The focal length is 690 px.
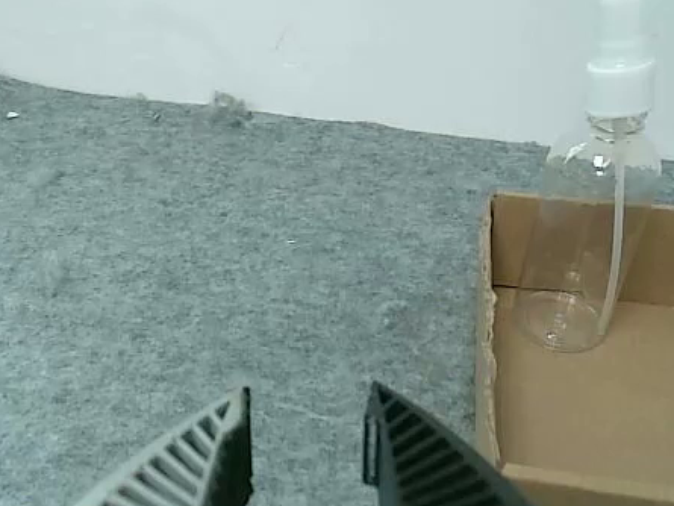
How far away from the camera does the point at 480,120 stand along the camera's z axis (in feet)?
1.890

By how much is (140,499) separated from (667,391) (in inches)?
13.27

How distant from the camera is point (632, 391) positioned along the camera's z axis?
363 millimetres

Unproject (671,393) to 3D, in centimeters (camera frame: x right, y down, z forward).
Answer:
(17.3, 7.3, 36.3)

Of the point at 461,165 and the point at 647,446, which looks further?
the point at 461,165

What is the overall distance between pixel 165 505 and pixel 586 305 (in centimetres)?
32.5

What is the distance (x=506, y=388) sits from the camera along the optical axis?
0.360m

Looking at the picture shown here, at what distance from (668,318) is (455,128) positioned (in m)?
0.248

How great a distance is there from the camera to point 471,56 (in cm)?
54.7

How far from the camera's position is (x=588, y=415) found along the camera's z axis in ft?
1.146

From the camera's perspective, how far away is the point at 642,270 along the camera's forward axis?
1.328ft

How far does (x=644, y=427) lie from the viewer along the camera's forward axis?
0.344 meters

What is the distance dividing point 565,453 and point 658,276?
133mm

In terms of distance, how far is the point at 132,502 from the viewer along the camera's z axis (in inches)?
3.67

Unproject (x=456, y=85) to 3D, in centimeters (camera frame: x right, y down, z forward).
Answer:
(9.5, -13.3, 56.3)

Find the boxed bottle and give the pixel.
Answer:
(582, 226)
